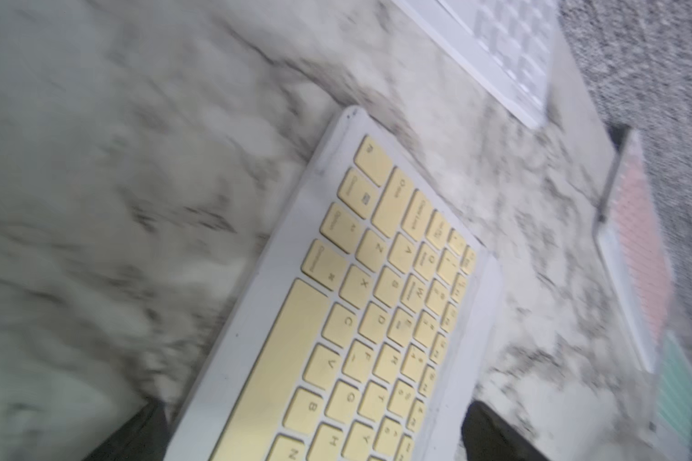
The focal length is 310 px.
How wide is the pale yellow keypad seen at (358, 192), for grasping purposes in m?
Somewhere near 0.017 meters.
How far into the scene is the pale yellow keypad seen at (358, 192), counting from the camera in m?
The camera is 0.119 meters from the pale yellow keypad seen at (358, 192).
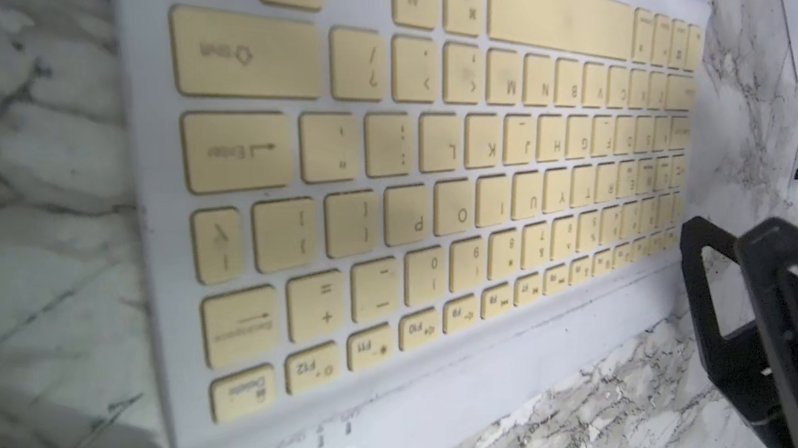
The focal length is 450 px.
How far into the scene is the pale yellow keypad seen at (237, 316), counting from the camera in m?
The camera is 0.095 meters from the pale yellow keypad seen at (237, 316).
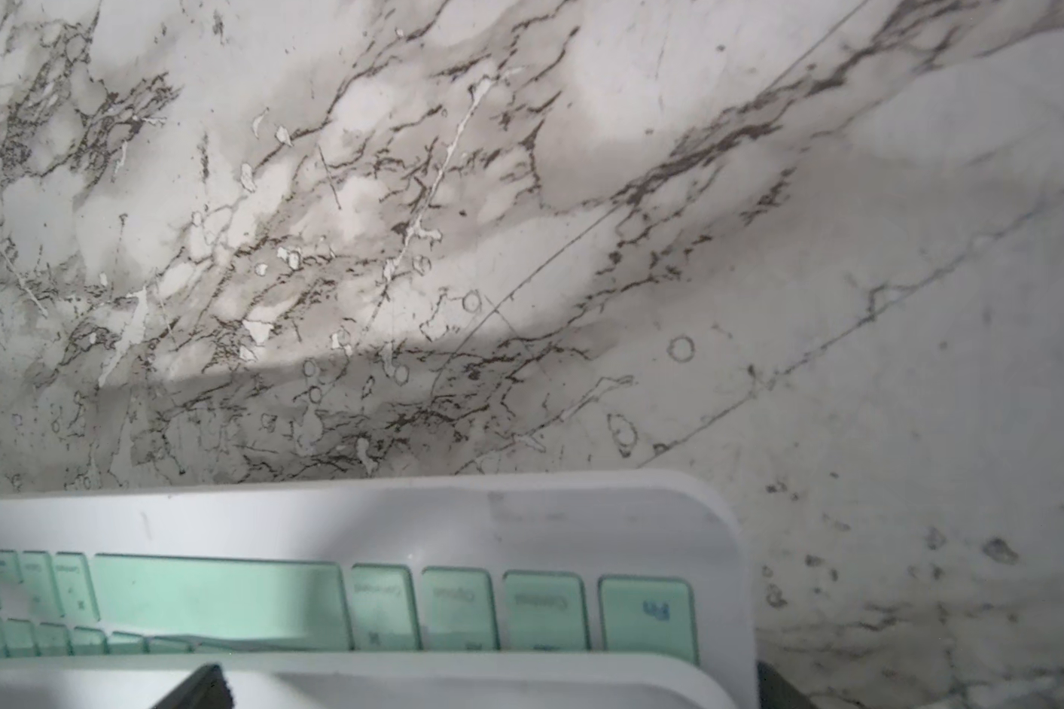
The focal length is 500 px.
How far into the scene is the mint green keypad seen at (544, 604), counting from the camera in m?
The camera is 0.102 meters from the mint green keypad seen at (544, 604).
